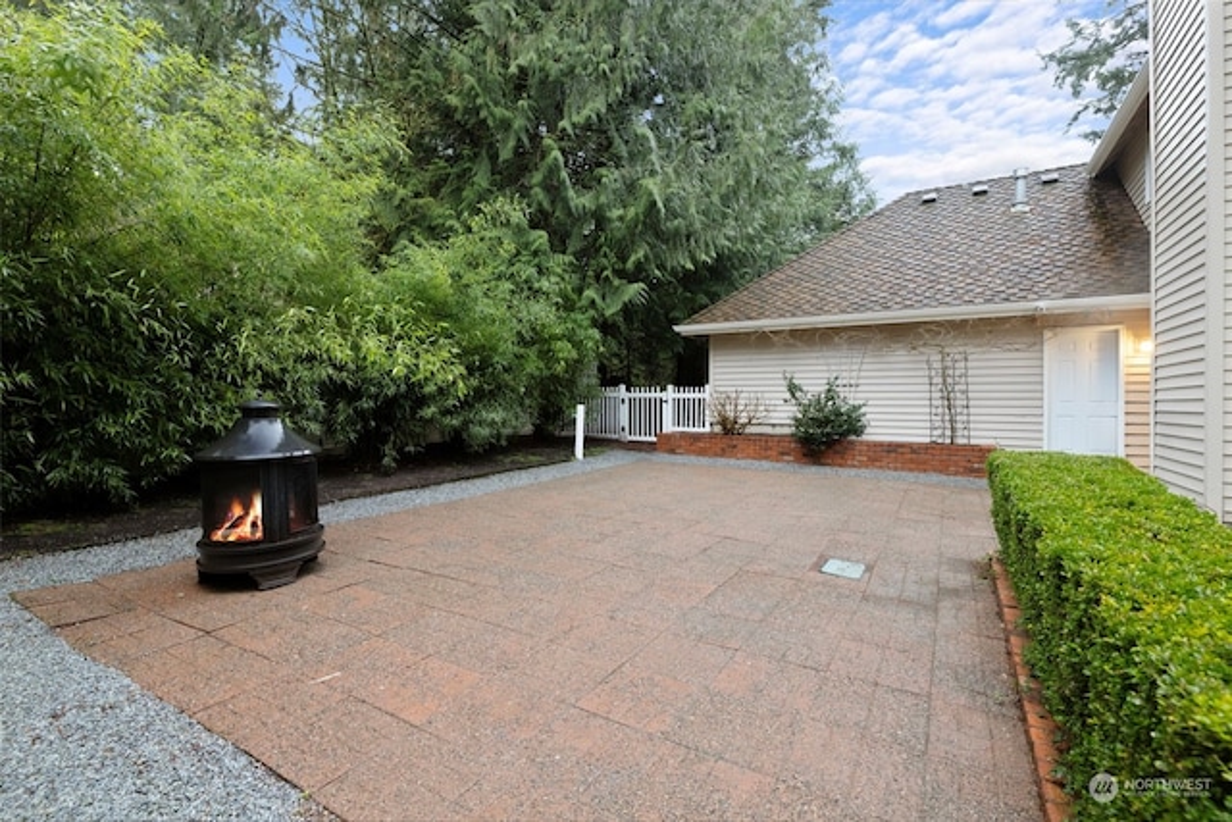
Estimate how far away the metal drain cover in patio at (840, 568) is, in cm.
357.8
